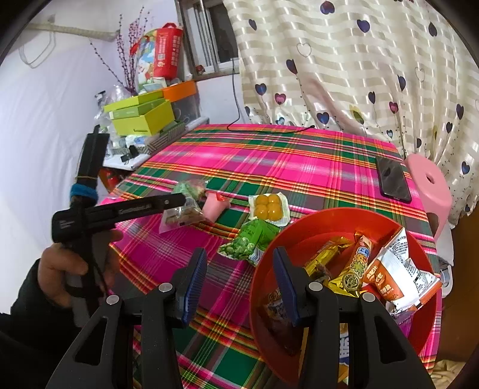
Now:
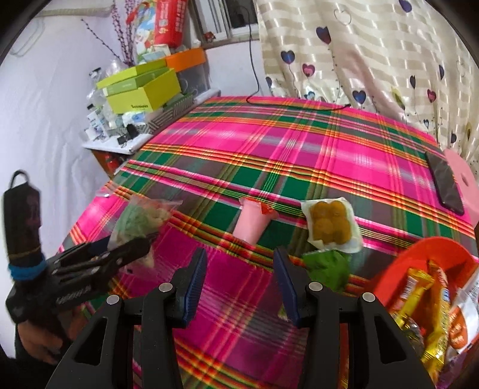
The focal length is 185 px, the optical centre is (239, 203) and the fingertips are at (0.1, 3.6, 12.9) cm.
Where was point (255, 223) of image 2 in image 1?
[214, 207]
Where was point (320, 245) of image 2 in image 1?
[256, 220]
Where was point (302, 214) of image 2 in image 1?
[248, 204]
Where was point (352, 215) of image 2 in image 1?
[286, 203]
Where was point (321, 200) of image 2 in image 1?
[262, 194]
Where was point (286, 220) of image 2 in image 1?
[237, 209]
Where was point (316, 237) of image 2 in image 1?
[254, 216]
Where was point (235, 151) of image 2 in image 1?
[211, 167]
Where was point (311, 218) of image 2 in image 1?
[254, 205]
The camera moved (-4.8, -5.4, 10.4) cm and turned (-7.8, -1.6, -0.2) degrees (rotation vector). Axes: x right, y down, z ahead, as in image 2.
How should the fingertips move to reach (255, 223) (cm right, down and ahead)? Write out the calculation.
Match in image 1: (214, 207)
Lens distortion: small
Corrected for the turn = (214, 207) rotated by (7.8, 1.6, 0.2) degrees = (219, 182)
Parallax in y = 182 - 223 = -41 px
Pixels from centre = 182 - 203 = -21 px
Depth = (focal length * move down - pixels from centre * move ahead) / parallax = (185 * (-5.4) - (-21) * 10.4) / (-41) = (-999 - (-218.4)) / (-41) = -780.6 / (-41) = 19.0 cm
Right of the camera = (x - centre x) * depth / focal length = (255 - 239) * 19.0 / 185 = 1.6 cm
Down from the camera = (y - centre y) * depth / focal length = (223 - 203) * 19.0 / 185 = 2.1 cm
From the fingertips = (right, down, depth) - fingertips = (1.6, 2.1, 19.0) - (0.1, 3.6, 12.9) = (1.5, -1.5, 6.1) cm
Would the fingertips close on that exact spot? no
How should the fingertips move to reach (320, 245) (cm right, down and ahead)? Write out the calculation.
Match in image 1: (256, 220)
Lens distortion: too large to triangulate
Depth by eye ~ 16.8 cm
Right of the camera ~ 8.1 cm
Down from the camera ~ 4.2 cm
From the fingertips = (right, down, depth) - fingertips = (8.1, 4.2, 16.8) - (0.1, 3.6, 12.9) = (8.0, 0.6, 3.9) cm
Would the fingertips close on that exact spot? no
